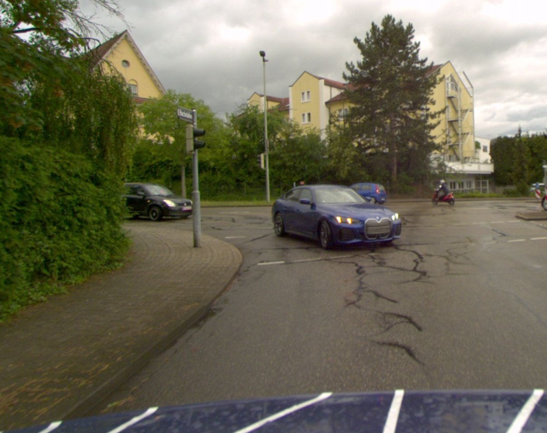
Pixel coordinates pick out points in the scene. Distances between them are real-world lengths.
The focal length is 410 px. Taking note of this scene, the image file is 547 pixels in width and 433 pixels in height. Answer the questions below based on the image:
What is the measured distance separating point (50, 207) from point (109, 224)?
1436 millimetres

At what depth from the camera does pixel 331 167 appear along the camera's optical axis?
113ft

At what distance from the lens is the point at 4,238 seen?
597 cm

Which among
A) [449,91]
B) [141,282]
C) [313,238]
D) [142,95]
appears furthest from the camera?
[142,95]

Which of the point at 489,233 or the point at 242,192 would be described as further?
the point at 242,192

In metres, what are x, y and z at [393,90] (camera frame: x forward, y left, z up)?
(32.35, -9.92, 10.38)

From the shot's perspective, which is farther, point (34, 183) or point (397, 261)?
point (397, 261)

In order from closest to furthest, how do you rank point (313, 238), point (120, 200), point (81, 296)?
point (81, 296) → point (120, 200) → point (313, 238)

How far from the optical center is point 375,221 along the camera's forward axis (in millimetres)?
9035

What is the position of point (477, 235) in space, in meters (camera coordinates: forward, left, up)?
(10.44, -5.62, -0.61)

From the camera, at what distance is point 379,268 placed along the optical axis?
7705 mm

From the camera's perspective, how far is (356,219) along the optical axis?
8.99 m

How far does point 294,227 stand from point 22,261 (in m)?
6.08

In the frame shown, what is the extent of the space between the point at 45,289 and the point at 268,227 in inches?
356

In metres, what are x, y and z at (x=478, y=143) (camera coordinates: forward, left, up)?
(62.00, -34.15, 11.97)

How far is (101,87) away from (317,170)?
2829 centimetres

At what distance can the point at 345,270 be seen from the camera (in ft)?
25.9

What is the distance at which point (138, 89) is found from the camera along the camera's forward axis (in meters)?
53.6

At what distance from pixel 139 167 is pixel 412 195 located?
24.2 metres

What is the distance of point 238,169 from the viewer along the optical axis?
122 ft

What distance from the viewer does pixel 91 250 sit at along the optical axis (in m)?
7.74

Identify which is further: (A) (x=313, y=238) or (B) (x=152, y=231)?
(B) (x=152, y=231)

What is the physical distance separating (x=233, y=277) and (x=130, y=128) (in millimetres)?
2970
